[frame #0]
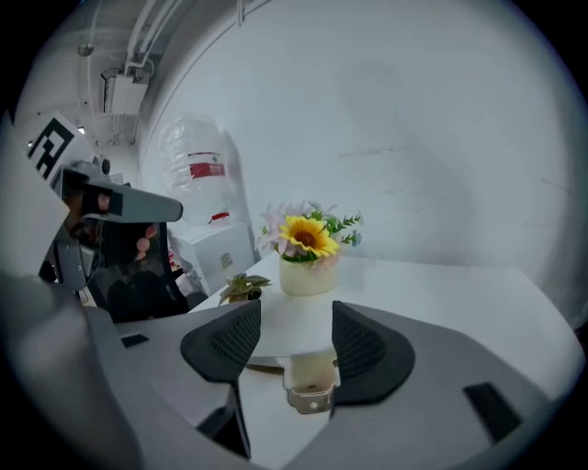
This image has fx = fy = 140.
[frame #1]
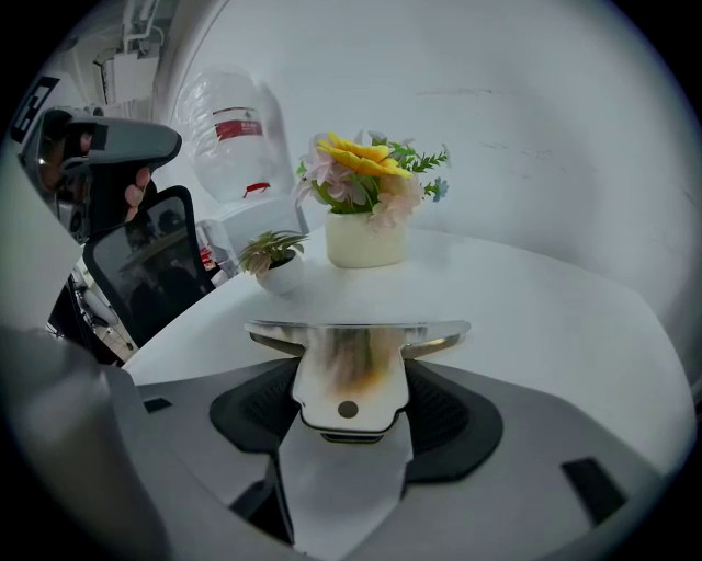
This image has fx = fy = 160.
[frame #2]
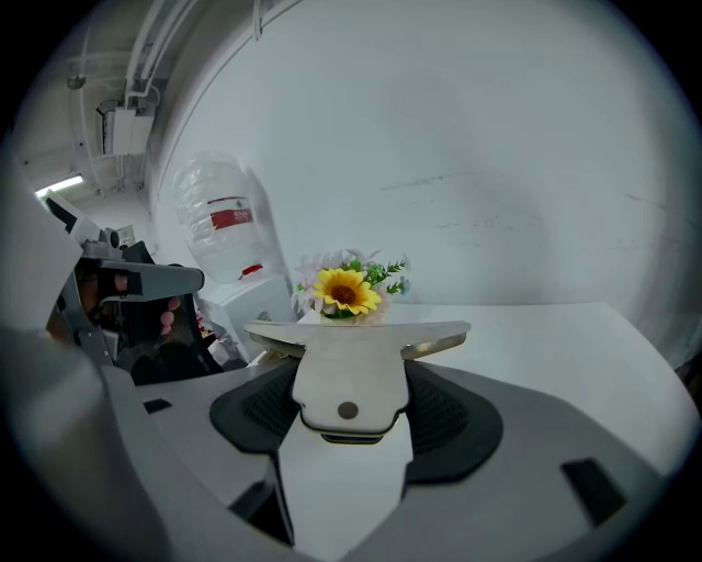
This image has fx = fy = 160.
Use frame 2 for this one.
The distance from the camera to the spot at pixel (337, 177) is 435 mm.
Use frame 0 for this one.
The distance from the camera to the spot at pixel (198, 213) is 517 mm.
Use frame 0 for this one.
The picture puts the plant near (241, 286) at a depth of 214 mm.
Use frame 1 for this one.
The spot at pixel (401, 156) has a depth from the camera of 162 mm.
